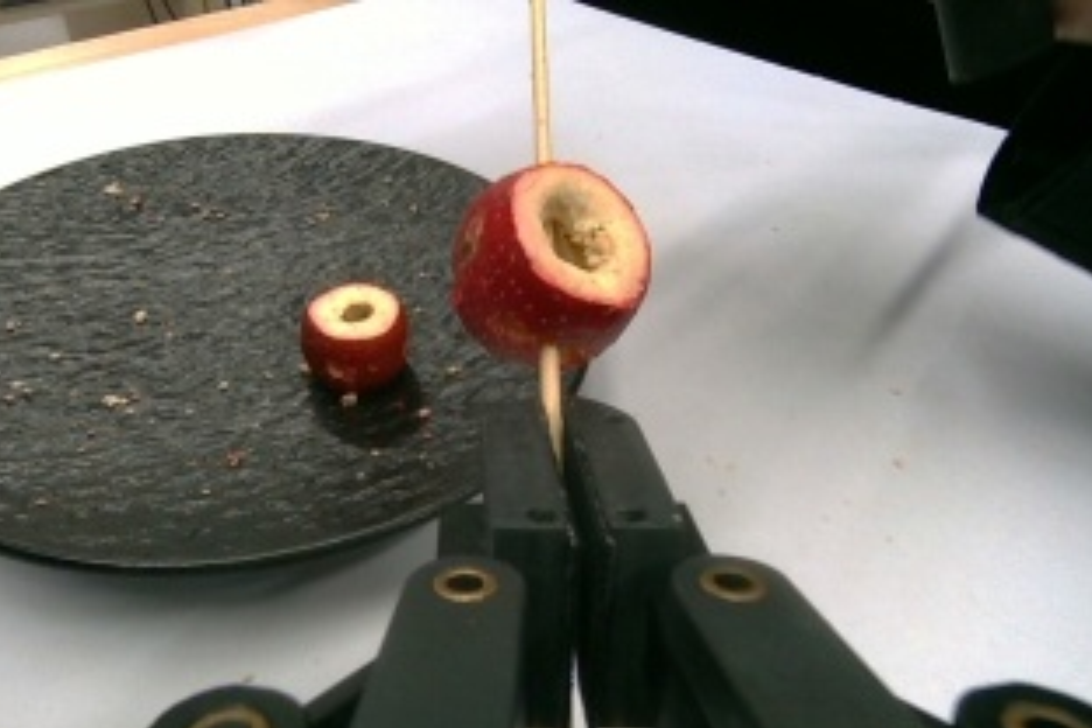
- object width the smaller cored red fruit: 1.2in.
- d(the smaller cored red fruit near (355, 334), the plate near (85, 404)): 2.9in.
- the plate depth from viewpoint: 7.9in.
